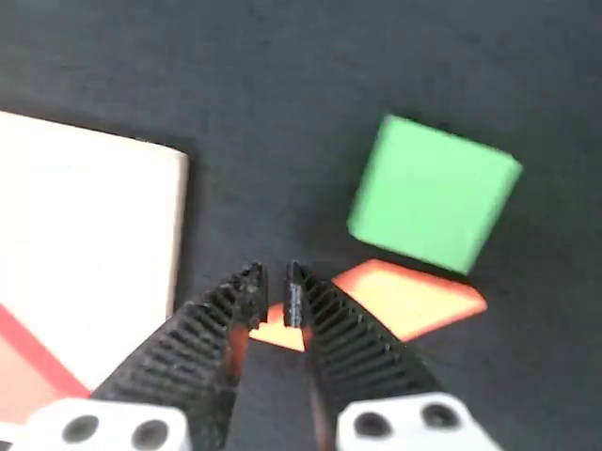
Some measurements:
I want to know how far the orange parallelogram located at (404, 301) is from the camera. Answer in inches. 5.2 inches
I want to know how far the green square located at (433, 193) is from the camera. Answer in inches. 4.8 inches
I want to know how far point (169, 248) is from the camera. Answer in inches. 5.4 inches
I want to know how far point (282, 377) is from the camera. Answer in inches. 6.1 inches
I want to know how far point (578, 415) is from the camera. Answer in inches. 6.4 inches
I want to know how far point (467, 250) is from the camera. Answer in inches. 5.0 inches
